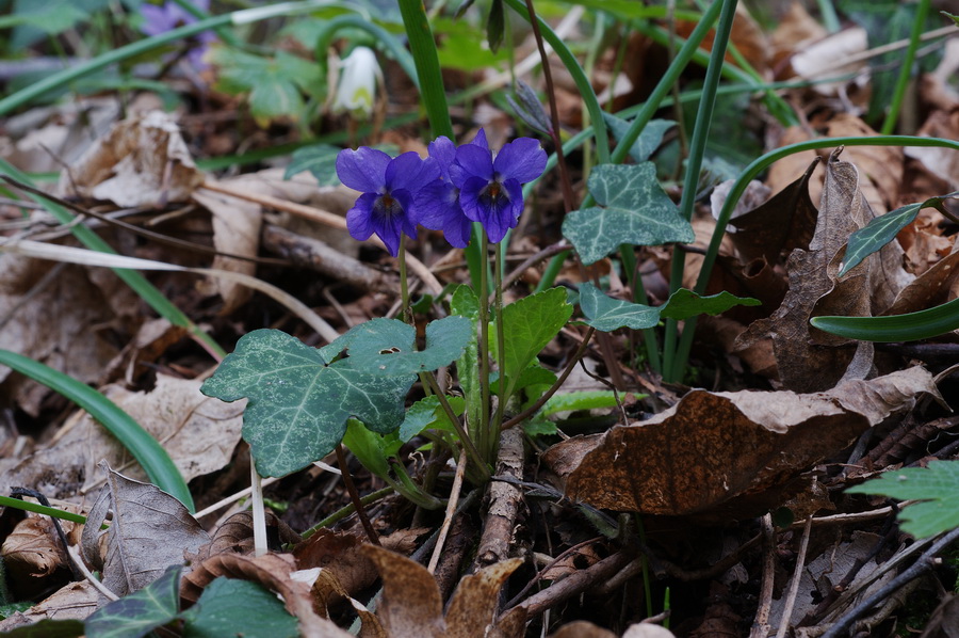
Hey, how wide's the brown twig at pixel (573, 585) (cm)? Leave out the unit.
0.4
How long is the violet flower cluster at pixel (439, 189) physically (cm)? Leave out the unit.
4.1
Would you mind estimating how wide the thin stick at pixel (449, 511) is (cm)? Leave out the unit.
0.2
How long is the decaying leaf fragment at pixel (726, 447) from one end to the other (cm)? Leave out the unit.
7.9
